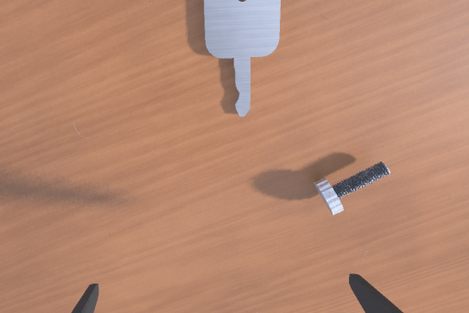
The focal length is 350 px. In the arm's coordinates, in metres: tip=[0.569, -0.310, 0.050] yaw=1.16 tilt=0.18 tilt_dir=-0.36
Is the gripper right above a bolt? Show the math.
Bolt: pixel (348, 186)
Where the gripper would land: (214, 212)
Offset right in the image ≈ 0.053 m
Offset up in the image ≈ 0.016 m
Image right, in the arm's axes = (cos(yaw), sin(yaw)) = (cos(1.16), sin(1.16)) = (0.399, 0.917)
Image up, in the arm's axes = (-sin(yaw), cos(yaw)) = (-0.917, 0.399)
Move = offset right × image right + offset up × image up = 0.053 × (0.399, 0.917) + 0.016 × (-0.917, 0.399) = (0.006, 0.055) m
Goal = tip + move = (0.569, -0.310) + (0.006, 0.055) = (0.575, -0.255) m
Length of the move = √(0.006² + 0.055²) = 0.055 m
Lined up (within 0.02 m)? 0.055 ≥ 0.02, so no
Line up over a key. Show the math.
Key: pixel (242, 27)
Where the gripper would land: (214, 212)
Offset right in the image ≈ 0.010 m
Offset up in the image ≈ 0.076 m
Image right, in the arm's axes = (cos(yaw), sin(yaw)) = (cos(1.16), sin(1.16)) = (0.399, 0.917)
Image up, in the arm's axes = (-sin(yaw), cos(yaw)) = (-0.917, 0.399)
Move = offset right × image right + offset up × image up = 0.010 × (0.399, 0.917) + 0.076 × (-0.917, 0.399) = (-0.066, 0.039) m
Goal = tip + move = (0.569, -0.310) + (-0.066, 0.039) = (0.503, -0.271) m
Length of the move = √((-0.066)² + 0.039²) = 0.077 m
Lined up before the move (within 0.02 m)? 0.077 ≥ 0.02, so no
